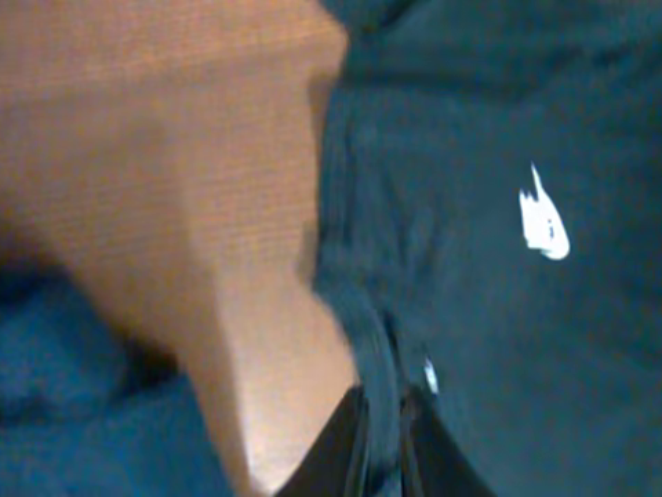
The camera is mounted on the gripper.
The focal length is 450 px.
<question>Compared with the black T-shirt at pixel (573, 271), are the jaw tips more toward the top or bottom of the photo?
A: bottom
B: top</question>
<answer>A: bottom</answer>
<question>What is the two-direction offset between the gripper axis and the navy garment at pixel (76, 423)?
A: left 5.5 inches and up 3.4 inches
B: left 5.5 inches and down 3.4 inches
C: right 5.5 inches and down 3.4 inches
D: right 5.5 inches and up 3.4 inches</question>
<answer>B: left 5.5 inches and down 3.4 inches</answer>
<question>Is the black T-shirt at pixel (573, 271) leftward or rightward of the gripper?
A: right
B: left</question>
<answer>A: right</answer>
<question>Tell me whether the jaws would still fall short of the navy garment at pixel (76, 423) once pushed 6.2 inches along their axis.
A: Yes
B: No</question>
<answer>B: No</answer>
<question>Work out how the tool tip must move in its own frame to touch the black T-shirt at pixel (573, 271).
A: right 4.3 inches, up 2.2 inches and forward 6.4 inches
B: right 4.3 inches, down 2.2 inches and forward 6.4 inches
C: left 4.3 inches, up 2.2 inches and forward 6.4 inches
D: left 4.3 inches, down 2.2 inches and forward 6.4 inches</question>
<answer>B: right 4.3 inches, down 2.2 inches and forward 6.4 inches</answer>
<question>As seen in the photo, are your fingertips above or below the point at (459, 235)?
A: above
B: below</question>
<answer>B: below</answer>
